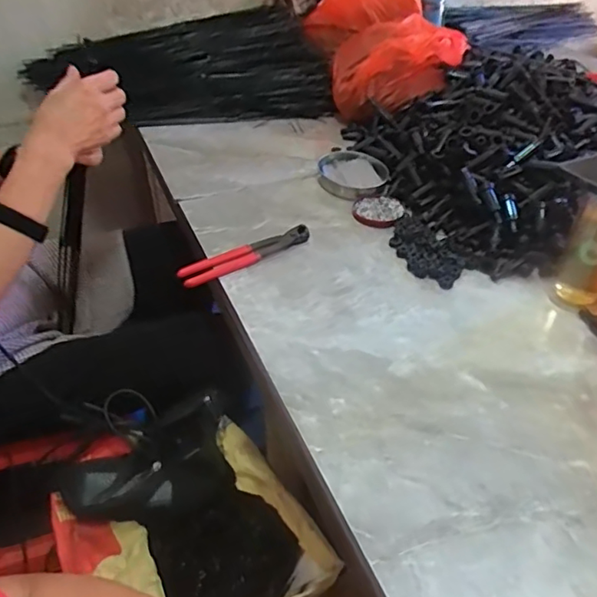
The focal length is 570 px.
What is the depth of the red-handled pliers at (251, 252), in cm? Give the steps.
Edge pixels: (182, 279), (309, 231)
Actual size across the line of sight ≈ 19.1 cm
Size in the image = √((309 - 182)² + (279 - 231)²) = 136 px
Depth = focal length × actual size / size in the image = 570 × 19.1 / 136 = 80.1 cm
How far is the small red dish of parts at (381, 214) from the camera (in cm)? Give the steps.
Edge pixels: (352, 212), (405, 212)
Actual size across the line of sight ≈ 8.4 cm
Size in the image = 405 - 352 = 53 px
Depth = focal length × actual size / size in the image = 570 × 8.4 / 53 = 90.3 cm
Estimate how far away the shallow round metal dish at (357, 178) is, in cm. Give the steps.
Edge pixels: (317, 175), (389, 175)
Actual size across the line of sight ≈ 12.5 cm
Size in the image = 389 - 317 = 72 px
Depth = focal length × actual size / size in the image = 570 × 12.5 / 72 = 99.0 cm
